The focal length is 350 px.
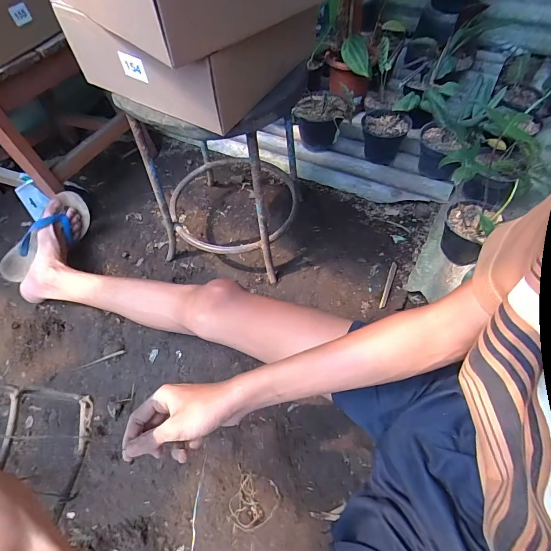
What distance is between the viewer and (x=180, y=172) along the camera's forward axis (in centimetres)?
104.7

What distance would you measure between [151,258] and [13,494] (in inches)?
26.38

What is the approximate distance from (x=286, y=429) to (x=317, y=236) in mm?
460

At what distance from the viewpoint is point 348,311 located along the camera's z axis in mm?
764

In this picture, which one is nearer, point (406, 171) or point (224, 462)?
point (224, 462)

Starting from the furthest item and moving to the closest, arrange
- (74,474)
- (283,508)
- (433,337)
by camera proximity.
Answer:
(283,508) > (433,337) > (74,474)

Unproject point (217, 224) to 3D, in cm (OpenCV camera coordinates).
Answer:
(-15.1, -13.2, 90.7)

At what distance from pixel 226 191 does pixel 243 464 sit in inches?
26.41

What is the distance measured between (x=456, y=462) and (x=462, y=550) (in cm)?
7.8

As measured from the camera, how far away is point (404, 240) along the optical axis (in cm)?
84.9

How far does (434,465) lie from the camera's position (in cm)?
38.9

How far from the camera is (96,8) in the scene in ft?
1.286

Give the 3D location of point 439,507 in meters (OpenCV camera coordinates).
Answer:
(0.173, 0.246, 0.371)

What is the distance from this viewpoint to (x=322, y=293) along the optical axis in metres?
0.792

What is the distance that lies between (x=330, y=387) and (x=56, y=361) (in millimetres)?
609

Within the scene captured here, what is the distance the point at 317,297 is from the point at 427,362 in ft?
1.327

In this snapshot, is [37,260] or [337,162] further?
[337,162]

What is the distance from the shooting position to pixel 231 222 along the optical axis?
3.015 ft

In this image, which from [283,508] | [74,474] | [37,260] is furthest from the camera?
[37,260]

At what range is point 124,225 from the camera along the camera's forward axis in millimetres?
933

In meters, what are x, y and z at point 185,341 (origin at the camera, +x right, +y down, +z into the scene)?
(-0.189, 0.139, 0.736)

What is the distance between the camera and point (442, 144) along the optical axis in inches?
33.72
